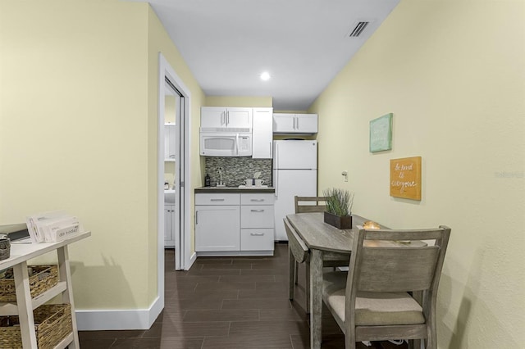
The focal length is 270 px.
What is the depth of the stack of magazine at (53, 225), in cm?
147.5
